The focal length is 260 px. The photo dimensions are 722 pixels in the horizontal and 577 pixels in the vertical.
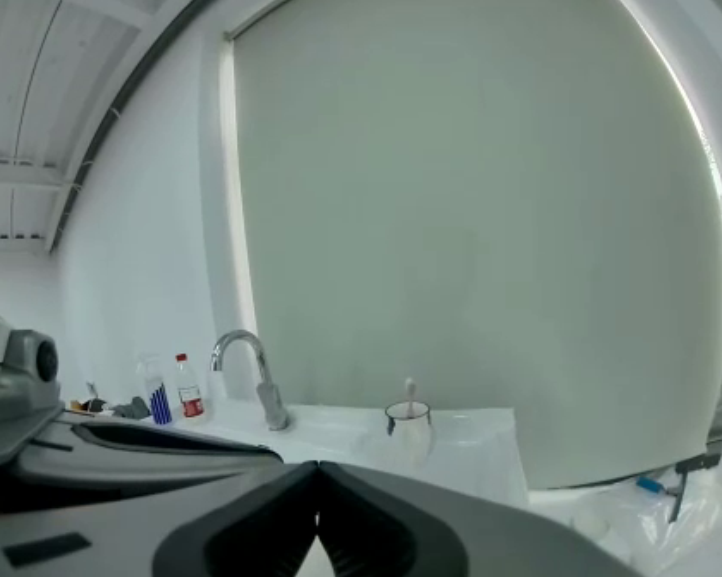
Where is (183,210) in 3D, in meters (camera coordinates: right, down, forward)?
(-0.630, -0.310, 0.809)

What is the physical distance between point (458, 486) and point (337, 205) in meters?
0.73

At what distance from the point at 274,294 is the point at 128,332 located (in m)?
0.94

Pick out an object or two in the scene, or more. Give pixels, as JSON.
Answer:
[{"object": "toothbrush", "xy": [409, 392]}]

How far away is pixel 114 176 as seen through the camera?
1194mm

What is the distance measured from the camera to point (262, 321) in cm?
84.4

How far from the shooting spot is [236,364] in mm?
753

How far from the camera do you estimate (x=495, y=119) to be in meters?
0.62

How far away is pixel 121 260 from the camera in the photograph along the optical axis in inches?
41.46

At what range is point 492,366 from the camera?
1.991ft

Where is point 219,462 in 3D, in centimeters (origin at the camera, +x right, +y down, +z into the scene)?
(-5.2, 6.4, 7.3)

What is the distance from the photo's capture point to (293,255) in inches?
31.95

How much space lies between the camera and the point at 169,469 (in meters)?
0.06

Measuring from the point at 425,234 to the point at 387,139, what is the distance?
301 mm

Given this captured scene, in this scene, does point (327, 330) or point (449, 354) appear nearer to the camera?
point (449, 354)

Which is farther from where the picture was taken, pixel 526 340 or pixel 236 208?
pixel 236 208

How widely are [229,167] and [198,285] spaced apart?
1.629 feet

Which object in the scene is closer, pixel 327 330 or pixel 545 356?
pixel 545 356
